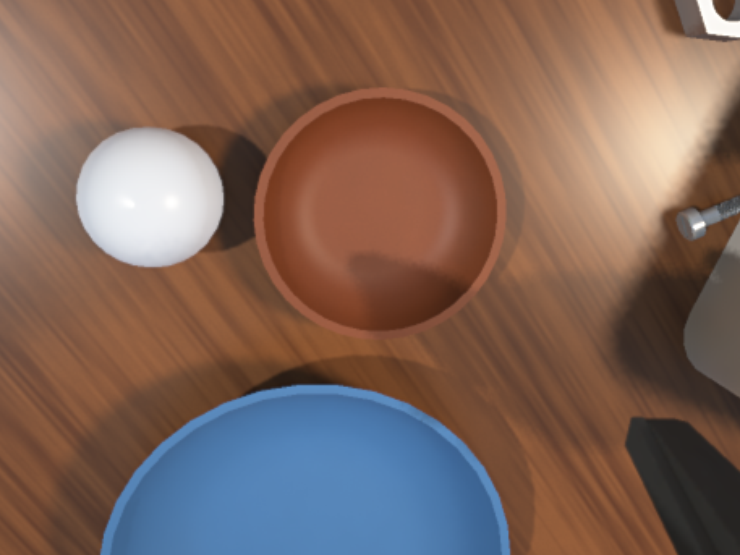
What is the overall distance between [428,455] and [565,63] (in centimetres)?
14.6

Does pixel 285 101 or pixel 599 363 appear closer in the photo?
pixel 285 101

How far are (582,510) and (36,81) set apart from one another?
0.254 m

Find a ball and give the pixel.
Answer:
(149, 196)

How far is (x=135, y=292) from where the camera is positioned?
248 mm

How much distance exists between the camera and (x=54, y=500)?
26.2cm

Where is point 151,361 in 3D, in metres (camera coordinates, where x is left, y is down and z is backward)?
(0.077, 0.030, -0.254)

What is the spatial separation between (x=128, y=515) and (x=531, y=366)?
151mm

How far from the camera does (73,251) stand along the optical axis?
243 mm

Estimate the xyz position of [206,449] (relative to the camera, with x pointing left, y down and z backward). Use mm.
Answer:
(57, 59, -249)

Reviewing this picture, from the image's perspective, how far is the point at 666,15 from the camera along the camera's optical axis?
0.245 metres

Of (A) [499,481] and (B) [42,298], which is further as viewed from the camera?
(A) [499,481]

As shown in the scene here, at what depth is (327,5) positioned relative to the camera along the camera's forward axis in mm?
233

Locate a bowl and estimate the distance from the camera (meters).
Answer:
(379, 214), 0.246 meters

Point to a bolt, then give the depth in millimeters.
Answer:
[706,217], 255 millimeters

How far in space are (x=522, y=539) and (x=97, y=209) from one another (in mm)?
204

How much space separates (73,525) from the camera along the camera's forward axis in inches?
10.44

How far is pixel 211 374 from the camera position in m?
0.258

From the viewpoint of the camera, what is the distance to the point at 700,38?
24.6cm
